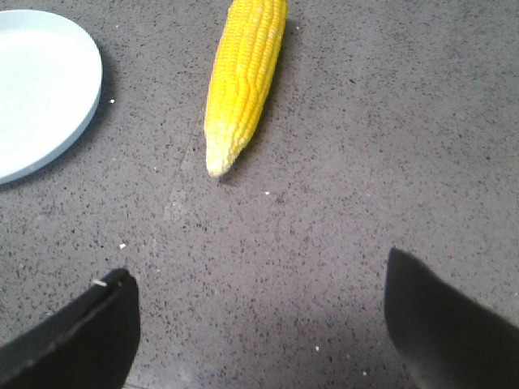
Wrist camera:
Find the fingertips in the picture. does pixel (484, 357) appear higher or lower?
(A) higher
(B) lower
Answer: B
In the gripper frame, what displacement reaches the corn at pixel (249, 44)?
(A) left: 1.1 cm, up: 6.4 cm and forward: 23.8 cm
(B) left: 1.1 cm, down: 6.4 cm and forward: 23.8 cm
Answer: A
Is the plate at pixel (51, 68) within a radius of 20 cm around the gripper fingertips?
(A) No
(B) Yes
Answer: A
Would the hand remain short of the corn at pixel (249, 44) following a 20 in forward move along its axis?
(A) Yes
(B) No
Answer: B
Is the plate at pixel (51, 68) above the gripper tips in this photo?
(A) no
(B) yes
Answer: B
